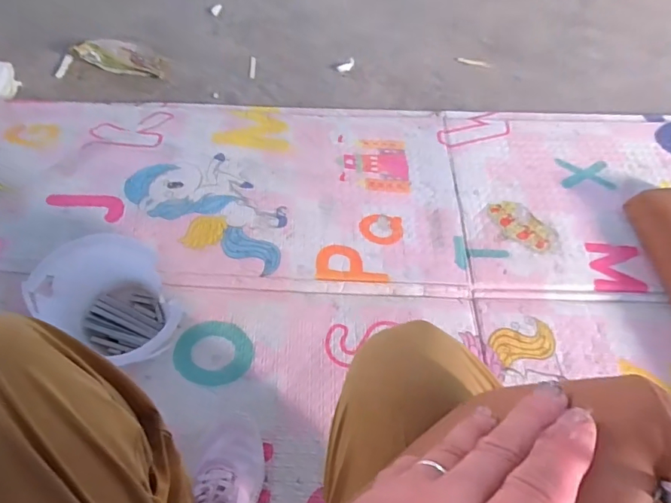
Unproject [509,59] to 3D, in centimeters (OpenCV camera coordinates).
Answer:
(39.6, -44.0, 111.5)

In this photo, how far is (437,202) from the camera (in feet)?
2.865

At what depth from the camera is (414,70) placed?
1.073m

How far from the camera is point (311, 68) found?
1.062 m

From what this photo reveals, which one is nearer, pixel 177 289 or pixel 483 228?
pixel 177 289

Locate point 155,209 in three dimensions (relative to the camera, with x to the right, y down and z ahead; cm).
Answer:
(-30.0, -6.9, 76.1)

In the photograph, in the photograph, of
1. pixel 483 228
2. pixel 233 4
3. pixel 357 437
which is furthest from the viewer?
pixel 233 4

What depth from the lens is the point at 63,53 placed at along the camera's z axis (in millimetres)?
1051

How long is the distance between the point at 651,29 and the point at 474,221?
30.54 inches

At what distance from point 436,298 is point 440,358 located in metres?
0.435

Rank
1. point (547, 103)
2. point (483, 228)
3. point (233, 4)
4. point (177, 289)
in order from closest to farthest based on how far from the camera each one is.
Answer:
point (177, 289) < point (483, 228) < point (547, 103) < point (233, 4)

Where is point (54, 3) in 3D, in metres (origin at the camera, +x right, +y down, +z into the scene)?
(-0.734, -0.649, 1.175)

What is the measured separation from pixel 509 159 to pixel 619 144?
22.5 cm

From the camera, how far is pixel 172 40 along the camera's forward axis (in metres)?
1.074

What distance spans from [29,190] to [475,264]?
760mm

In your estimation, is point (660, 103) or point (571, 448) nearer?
point (571, 448)

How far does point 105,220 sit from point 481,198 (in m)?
0.663

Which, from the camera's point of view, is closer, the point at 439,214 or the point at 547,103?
the point at 439,214

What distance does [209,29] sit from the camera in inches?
43.29

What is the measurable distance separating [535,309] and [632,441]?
63.4cm

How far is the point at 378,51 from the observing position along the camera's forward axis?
1103 mm

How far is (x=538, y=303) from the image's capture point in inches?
31.35

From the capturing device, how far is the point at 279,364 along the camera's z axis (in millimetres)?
701
